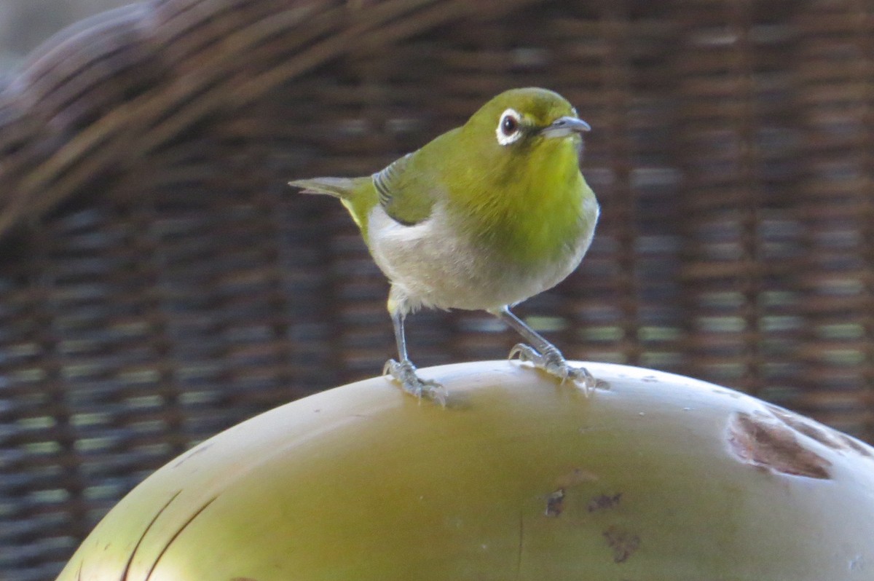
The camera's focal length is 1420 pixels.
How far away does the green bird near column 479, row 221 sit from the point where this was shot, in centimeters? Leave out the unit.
30.3
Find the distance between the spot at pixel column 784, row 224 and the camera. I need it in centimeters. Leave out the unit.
38.6
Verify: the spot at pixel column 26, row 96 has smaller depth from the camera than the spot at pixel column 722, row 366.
yep
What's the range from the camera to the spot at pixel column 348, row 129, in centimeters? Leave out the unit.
37.7
